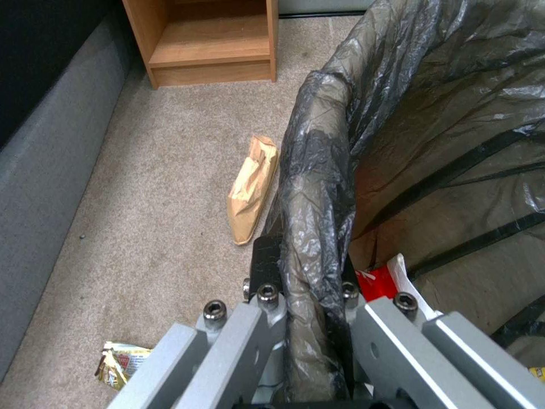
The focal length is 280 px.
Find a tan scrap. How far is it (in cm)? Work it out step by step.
Location: (253, 187)
Edges: (233, 183), (266, 196)
Apparent size = √((266 − 233)² + (196 − 183)²) = 35 px
Real size ≈ 7.2 cm
Depth = focal length × real size ÷ apparent size = 280 × 7.2 ÷ 35 = 57.6 cm
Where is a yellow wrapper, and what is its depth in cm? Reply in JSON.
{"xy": [122, 363], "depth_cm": 44.9}
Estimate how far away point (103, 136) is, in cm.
73.9
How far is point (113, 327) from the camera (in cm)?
50.0
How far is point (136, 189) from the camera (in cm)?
65.2
